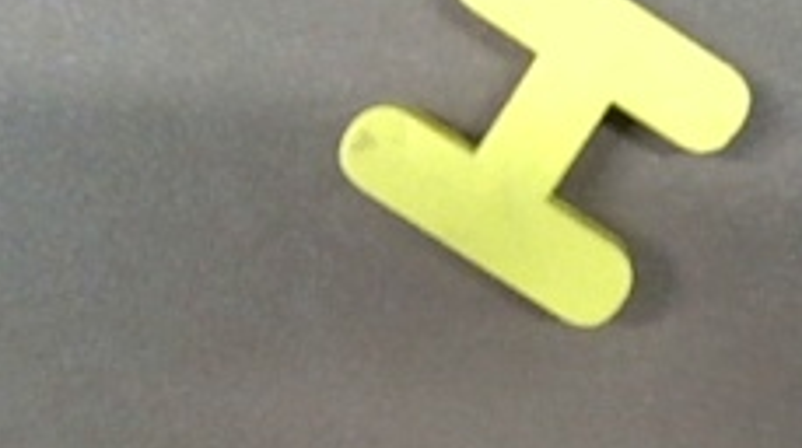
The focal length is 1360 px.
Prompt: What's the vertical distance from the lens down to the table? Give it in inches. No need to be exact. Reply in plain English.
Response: It's 5 inches up.

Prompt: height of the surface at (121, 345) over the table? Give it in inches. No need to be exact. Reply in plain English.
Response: It's 0 inches up.

